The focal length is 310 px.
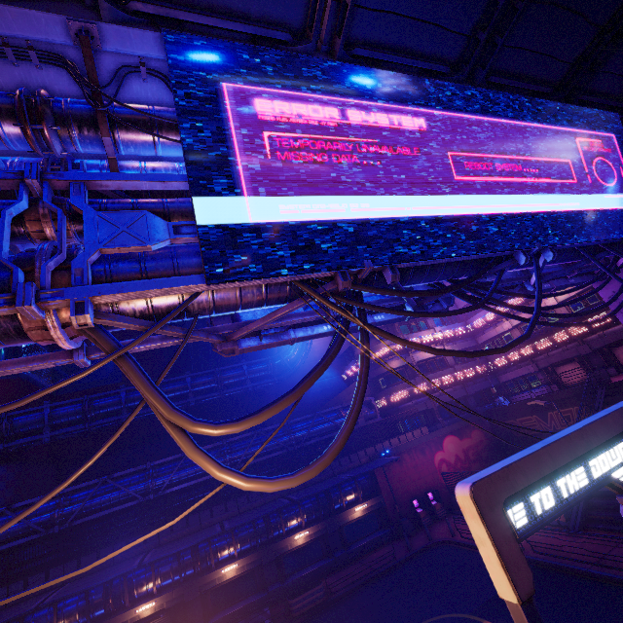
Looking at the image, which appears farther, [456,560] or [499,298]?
[456,560]

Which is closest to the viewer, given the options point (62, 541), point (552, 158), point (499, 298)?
point (552, 158)

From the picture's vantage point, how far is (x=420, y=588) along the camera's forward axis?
16.7m

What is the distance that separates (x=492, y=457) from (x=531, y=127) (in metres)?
30.7

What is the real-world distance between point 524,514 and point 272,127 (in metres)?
6.58

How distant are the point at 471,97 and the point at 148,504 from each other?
29.2 meters

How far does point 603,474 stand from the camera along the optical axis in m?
3.88

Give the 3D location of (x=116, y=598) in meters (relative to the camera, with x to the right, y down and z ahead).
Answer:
(-11.72, 17.21, 18.70)

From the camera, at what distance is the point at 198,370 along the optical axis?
155 feet

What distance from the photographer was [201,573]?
2081 cm

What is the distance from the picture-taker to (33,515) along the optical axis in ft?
61.8

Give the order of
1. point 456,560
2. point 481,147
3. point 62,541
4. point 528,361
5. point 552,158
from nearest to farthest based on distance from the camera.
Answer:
point 481,147 → point 552,158 → point 456,560 → point 62,541 → point 528,361

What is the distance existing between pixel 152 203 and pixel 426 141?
19.2ft

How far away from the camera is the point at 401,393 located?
1223 inches

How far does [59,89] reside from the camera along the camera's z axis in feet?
18.5

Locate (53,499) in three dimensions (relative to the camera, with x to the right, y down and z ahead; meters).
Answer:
(-16.40, 11.95, 19.77)

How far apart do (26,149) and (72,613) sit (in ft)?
82.9

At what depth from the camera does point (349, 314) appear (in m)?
5.42

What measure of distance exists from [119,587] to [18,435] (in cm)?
1491

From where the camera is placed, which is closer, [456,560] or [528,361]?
[456,560]

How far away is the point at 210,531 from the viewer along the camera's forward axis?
18.7 metres

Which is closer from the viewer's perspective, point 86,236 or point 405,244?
point 86,236

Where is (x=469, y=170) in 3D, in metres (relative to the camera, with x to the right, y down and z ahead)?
(3.69, -3.28, 7.26)
